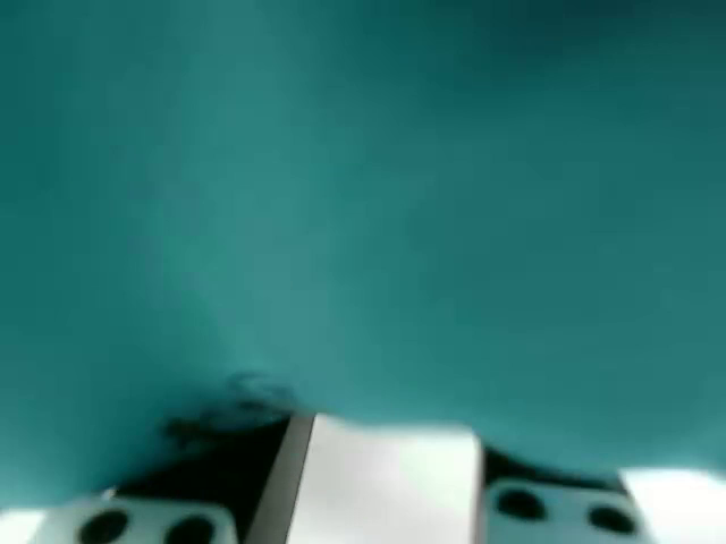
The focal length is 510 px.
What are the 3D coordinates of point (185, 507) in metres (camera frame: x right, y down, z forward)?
(-0.026, 0.034, 0.076)

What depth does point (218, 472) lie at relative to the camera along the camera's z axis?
86 millimetres

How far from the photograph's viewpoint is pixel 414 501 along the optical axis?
0.599 feet

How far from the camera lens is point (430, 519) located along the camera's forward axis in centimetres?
18.6

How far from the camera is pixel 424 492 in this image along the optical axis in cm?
18.0

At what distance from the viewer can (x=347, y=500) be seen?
18.4 cm

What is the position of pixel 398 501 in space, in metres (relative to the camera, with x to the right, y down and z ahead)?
(0.013, 0.081, 0.183)

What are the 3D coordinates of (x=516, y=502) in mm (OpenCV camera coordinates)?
(23, 35, 79)

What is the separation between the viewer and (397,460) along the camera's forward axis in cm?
17.4

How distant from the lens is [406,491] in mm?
180

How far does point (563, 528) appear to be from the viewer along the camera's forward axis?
0.072m

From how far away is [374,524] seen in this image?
0.621 feet
